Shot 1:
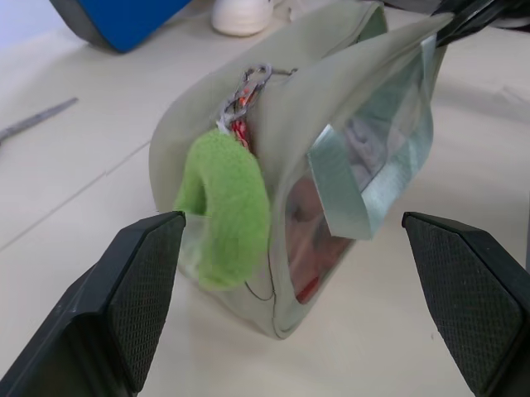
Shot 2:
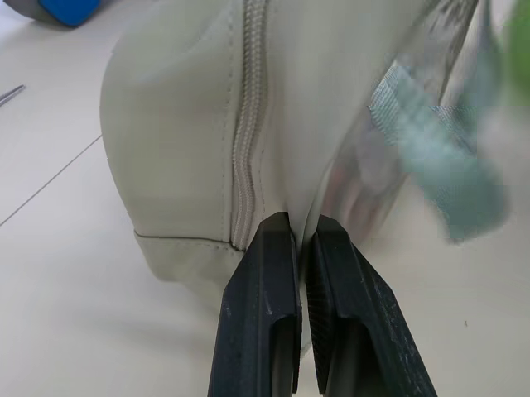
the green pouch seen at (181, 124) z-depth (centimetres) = 9
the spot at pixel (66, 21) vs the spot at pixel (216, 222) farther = spot at pixel (66, 21)
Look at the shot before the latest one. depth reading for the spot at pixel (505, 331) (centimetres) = 6
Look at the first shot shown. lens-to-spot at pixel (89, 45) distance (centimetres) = 52
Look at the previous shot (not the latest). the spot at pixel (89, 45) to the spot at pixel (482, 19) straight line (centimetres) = 54
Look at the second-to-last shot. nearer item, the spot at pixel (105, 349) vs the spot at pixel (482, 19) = spot at pixel (105, 349)
